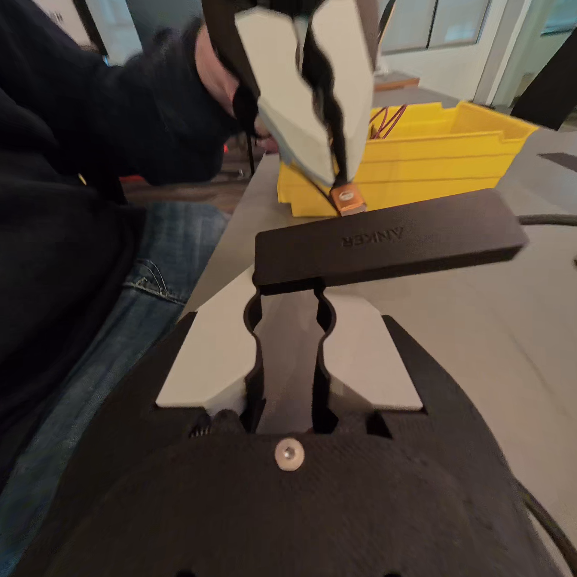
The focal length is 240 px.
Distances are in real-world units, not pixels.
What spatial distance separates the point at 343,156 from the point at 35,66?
0.33 m

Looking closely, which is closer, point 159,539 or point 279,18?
point 159,539

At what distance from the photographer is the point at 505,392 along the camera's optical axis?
16.7 cm

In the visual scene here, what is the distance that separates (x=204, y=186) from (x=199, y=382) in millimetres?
2782

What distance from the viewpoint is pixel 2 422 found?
191 mm

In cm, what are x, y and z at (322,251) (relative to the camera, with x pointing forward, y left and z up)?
(10.7, -1.5, 1.6)

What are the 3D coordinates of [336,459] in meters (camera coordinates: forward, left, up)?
(0.049, -0.010, -0.035)

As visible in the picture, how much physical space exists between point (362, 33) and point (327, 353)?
165mm

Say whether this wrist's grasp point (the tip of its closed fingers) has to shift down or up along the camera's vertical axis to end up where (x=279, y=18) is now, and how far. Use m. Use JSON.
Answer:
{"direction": "up", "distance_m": 0.123}

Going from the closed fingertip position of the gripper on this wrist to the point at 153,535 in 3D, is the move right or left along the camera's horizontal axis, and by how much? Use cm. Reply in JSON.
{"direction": "left", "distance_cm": 2.3}

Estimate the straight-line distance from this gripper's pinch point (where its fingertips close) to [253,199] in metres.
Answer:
0.34

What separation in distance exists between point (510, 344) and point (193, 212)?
0.44 m

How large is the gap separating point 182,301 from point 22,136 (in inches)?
8.18

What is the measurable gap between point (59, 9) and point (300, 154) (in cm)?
77.1

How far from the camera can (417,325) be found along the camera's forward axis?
0.21 meters

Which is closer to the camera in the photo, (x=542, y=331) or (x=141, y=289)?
(x=542, y=331)

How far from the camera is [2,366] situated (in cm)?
18.3

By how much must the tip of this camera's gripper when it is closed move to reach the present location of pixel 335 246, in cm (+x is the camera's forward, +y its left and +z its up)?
(-4.6, -2.0, 0.3)

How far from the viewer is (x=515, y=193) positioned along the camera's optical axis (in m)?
0.37

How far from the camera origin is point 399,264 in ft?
0.31

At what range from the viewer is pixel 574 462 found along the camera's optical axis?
5.39 inches

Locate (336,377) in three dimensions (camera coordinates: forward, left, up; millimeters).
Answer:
(69, -14, -26)

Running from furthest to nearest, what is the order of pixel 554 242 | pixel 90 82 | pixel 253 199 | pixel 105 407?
pixel 253 199 → pixel 554 242 → pixel 90 82 → pixel 105 407

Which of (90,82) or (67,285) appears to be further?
(90,82)

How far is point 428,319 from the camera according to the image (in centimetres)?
21.8

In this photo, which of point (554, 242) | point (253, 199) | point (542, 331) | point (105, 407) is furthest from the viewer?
point (253, 199)

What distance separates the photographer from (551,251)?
0.886 ft
